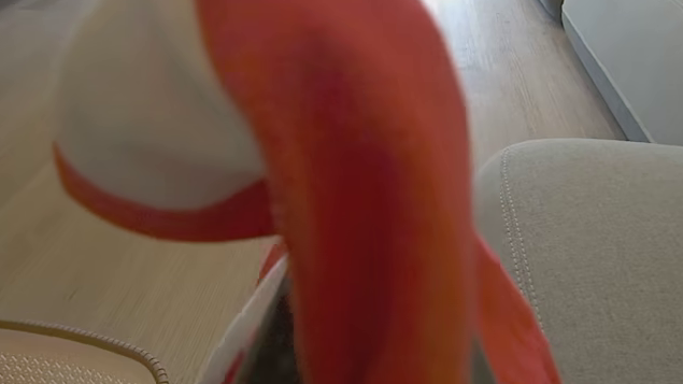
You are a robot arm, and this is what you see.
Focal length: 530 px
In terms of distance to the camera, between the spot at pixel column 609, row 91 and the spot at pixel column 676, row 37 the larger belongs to the spot at pixel column 609, row 91.
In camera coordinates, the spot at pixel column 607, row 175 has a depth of 18.3 inches.
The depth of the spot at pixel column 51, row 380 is 24.2 inches.
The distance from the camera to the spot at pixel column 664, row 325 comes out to 13.3 inches.
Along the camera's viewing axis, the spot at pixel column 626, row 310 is 13.9 inches out.
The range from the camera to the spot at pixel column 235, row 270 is 34.4 inches.
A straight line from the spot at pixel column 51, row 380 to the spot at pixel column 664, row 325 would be 23.3 inches long.
